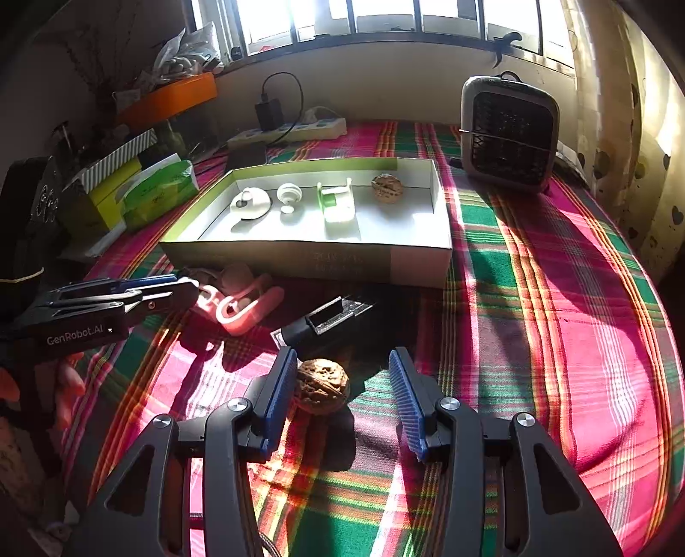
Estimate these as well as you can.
At which pixel can you see the tray, and how far away, in inches? Write "can't see it" for anything that's not in the picture. (308, 257), 7 in
